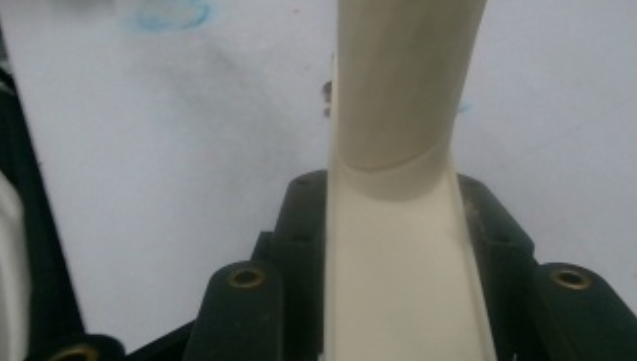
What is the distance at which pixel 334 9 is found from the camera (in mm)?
327

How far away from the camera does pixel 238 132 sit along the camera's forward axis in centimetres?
25.9

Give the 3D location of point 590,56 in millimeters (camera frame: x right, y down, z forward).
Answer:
(190, -86, 299)

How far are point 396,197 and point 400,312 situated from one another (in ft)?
0.08

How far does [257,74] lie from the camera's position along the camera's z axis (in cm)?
28.6

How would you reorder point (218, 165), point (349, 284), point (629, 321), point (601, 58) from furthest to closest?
point (601, 58) → point (218, 165) → point (349, 284) → point (629, 321)

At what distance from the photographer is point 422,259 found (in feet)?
0.27

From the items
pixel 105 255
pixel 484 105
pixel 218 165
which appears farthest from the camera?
pixel 484 105

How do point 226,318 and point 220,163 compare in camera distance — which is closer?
point 226,318

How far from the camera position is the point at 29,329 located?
221 mm

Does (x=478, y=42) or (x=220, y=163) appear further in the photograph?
(x=478, y=42)

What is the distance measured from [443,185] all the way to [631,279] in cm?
17.6

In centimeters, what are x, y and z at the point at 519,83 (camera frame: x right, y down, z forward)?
(13.1, -6.3, 28.3)

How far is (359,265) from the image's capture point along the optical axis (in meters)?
0.08

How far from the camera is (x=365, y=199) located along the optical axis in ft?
0.30

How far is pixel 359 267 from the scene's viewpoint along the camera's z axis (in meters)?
0.08

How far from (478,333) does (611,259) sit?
0.610ft

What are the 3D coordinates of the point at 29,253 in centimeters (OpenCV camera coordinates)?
(-15.4, 3.9, 24.6)

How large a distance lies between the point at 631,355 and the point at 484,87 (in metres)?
0.25

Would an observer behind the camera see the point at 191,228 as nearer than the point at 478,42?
Yes

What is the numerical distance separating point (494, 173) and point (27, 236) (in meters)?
0.26

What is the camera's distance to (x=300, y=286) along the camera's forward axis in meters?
0.08

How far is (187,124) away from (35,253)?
10.5cm
